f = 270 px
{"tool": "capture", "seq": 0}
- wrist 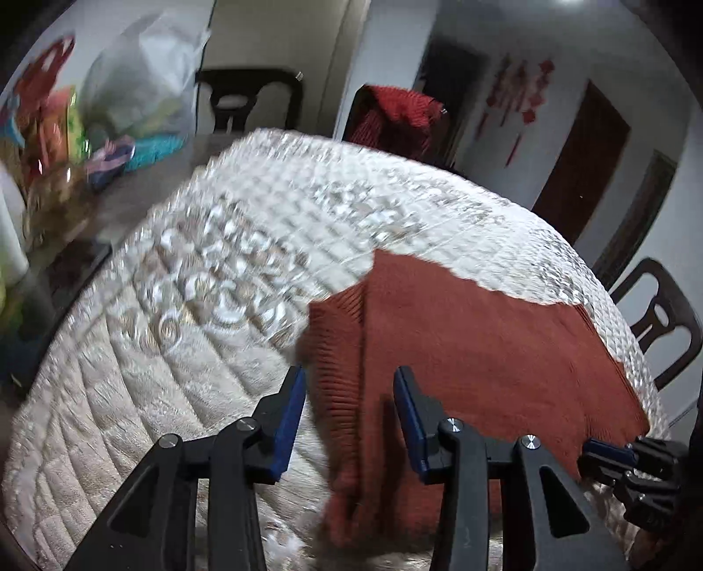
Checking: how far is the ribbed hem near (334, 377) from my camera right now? 13.5 cm
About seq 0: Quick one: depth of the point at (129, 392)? 10.8 cm
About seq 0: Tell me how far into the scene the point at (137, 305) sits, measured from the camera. 14.7 cm
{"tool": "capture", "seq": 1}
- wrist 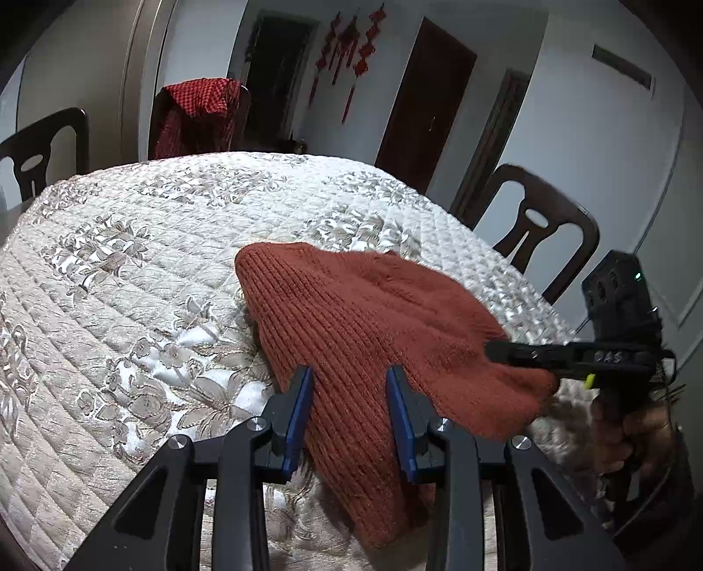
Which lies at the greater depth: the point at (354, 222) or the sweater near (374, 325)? The point at (354, 222)
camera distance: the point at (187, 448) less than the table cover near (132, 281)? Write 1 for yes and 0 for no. 1
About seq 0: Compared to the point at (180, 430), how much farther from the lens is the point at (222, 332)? 4.7 cm
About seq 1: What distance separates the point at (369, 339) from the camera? 13.8 cm
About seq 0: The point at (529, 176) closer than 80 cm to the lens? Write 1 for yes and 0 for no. 0
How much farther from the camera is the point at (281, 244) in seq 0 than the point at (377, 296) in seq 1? 4.9 cm
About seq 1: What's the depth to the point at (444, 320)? 17.9 cm
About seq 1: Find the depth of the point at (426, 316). 17.7 cm
